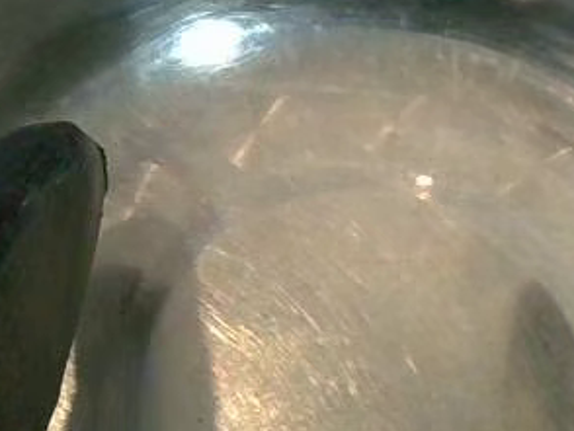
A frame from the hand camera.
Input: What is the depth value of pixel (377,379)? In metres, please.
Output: 0.113 m or so.
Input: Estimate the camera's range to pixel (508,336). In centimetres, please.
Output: Pixel (508,336) sits about 11.7 cm away.
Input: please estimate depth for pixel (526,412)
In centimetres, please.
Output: I'd estimate 11.2 cm.
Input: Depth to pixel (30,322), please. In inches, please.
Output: The camera is 3.0 in from pixel (30,322).
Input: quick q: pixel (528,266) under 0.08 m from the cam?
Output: No.
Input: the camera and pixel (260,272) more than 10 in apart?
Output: No.
